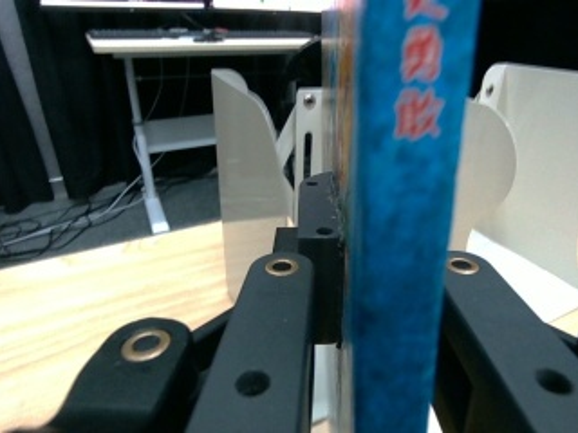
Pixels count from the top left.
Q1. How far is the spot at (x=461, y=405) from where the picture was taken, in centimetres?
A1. Its depth is about 6.5 cm.

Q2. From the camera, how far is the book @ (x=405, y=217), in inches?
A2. 1.9 in or so.

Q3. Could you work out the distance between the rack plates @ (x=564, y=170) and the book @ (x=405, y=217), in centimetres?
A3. The distance is about 33.6 cm.

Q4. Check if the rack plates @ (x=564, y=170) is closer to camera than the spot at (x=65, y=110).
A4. yep

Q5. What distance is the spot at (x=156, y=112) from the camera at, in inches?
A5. I'd estimate 75.8 in.

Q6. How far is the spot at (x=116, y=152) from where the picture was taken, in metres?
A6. Its depth is about 1.960 m.

